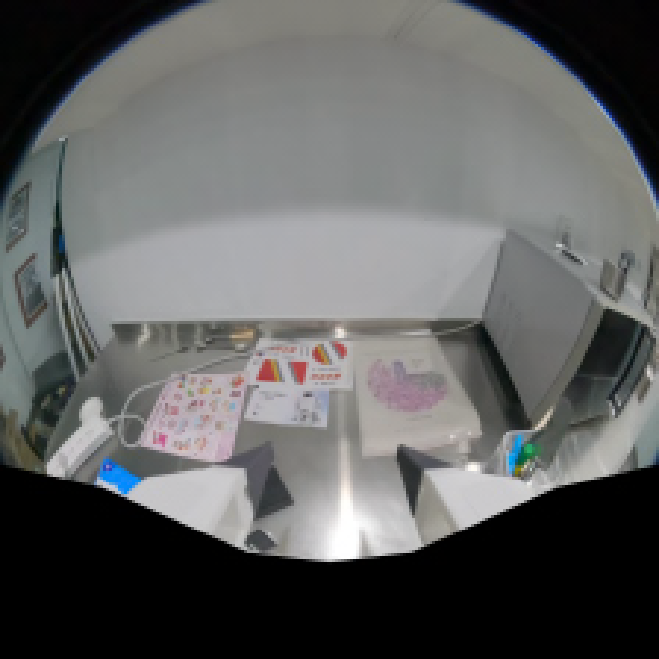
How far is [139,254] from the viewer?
52.6 centimetres

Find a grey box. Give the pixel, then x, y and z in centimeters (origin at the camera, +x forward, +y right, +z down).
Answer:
(542,325), at (34.4, 38.6, -1.1)

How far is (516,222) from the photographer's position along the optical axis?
45.1 centimetres

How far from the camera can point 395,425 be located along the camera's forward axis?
0.412 meters

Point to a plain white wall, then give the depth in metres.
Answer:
[325, 207], 0.477 metres

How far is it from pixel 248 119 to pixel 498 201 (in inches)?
22.17

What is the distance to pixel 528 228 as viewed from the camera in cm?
45.4

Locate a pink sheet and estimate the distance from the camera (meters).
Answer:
(198,413), 0.434 meters

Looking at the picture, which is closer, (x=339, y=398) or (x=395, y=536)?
(x=395, y=536)

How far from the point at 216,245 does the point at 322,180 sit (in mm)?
276

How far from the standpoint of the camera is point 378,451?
14.76 inches

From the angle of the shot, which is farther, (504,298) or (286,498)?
(504,298)

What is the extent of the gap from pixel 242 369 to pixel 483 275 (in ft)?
2.019

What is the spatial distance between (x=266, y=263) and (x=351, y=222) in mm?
208

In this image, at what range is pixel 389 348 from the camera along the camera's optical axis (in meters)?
0.583

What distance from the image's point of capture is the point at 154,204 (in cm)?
45.0

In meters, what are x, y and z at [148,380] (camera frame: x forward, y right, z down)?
(0.499, -0.437, 0.120)

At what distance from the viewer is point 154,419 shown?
412mm

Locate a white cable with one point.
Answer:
(127, 398)

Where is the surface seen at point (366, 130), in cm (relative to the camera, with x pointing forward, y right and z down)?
(37.5, 7.0, -38.4)

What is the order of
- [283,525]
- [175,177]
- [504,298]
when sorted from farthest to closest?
[504,298]
[175,177]
[283,525]
